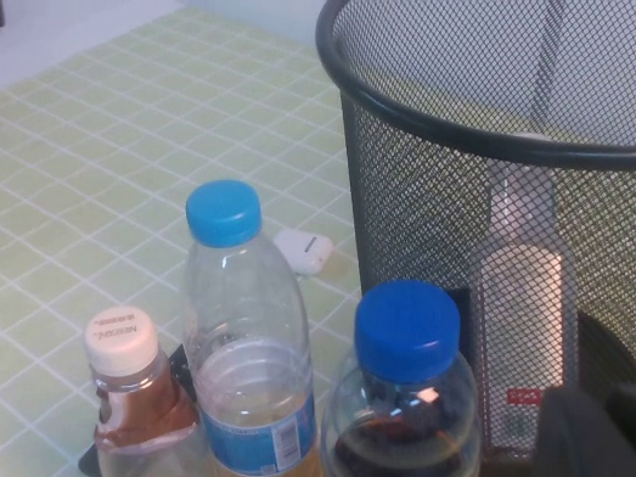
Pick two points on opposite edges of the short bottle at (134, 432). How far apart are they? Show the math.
True size: about 5.2 cm
Endpoints: (95, 442), (198, 418)
Apparent size = sqrt((198 - 95)^2 + (442 - 418)^2) = 106 px
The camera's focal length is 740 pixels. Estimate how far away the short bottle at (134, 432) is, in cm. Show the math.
Depth = focal length * true size / apparent size = 740 * 5.2 / 106 = 36.3 cm
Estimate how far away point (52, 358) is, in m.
0.57
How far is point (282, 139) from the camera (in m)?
0.80
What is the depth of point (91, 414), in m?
0.53
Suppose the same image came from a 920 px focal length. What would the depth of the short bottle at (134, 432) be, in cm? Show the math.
Depth = focal length * true size / apparent size = 920 * 5.2 / 106 = 45.1 cm
